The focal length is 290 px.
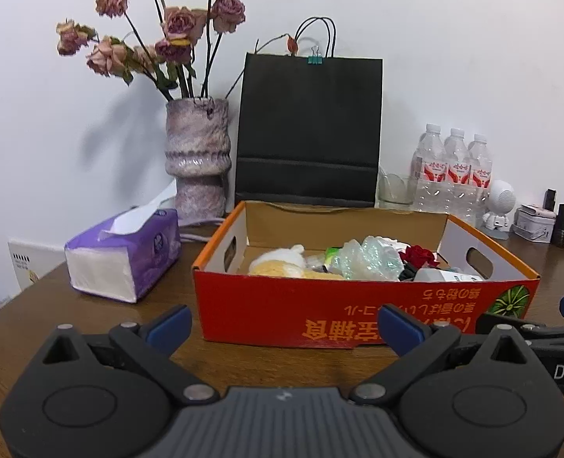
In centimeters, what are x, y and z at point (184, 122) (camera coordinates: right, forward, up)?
(-18.0, 49.4, 19.6)

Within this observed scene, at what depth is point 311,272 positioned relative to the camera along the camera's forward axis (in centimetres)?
25.5

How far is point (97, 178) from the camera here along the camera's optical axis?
682 mm

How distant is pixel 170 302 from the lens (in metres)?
0.30

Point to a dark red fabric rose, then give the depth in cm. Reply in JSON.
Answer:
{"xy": [419, 254], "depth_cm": 33.8}

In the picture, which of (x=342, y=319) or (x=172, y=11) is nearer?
(x=342, y=319)

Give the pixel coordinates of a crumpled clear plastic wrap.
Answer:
[365,259]

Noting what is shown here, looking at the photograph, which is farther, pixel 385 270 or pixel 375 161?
pixel 375 161

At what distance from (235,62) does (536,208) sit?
0.82 metres

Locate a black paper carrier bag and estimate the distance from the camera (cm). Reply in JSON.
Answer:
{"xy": [309, 129], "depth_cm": 50.0}

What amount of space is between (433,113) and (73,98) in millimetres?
942

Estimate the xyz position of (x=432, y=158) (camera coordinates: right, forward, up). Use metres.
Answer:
(0.314, 0.544, 0.148)

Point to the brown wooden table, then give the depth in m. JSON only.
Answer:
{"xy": [95, 314], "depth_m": 0.257}

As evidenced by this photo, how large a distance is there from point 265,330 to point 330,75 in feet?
1.47

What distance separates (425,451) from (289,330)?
196mm

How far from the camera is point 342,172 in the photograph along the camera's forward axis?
1.674 feet

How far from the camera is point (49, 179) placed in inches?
27.45

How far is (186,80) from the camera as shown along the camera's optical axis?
0.47 m

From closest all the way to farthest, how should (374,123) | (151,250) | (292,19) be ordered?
(151,250)
(374,123)
(292,19)

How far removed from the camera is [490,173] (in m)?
0.54

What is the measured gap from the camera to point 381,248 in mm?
281
